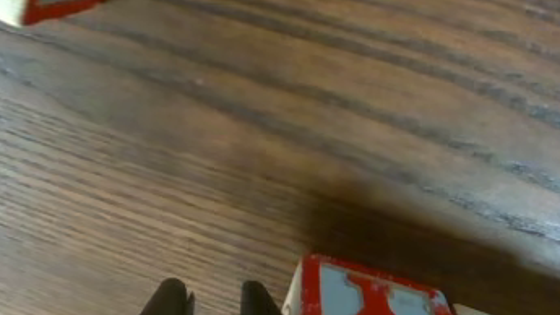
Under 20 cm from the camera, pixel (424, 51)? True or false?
true
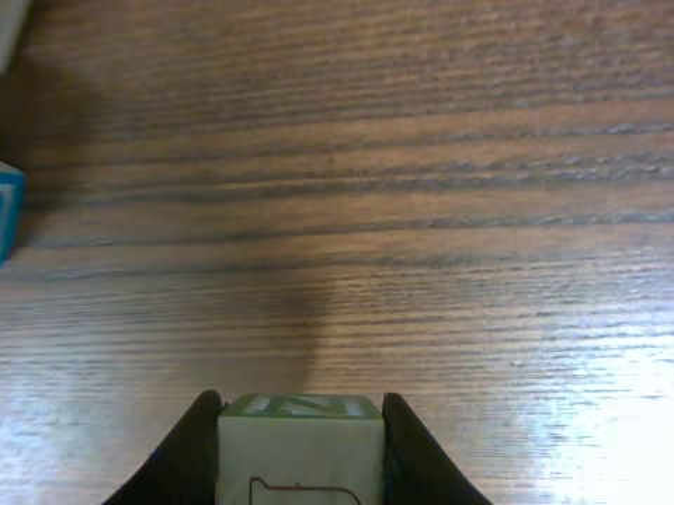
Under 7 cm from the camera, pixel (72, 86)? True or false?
false
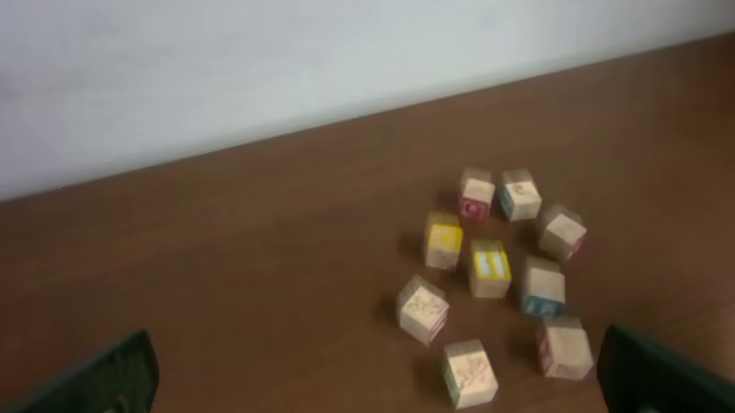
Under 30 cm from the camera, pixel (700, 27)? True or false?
false
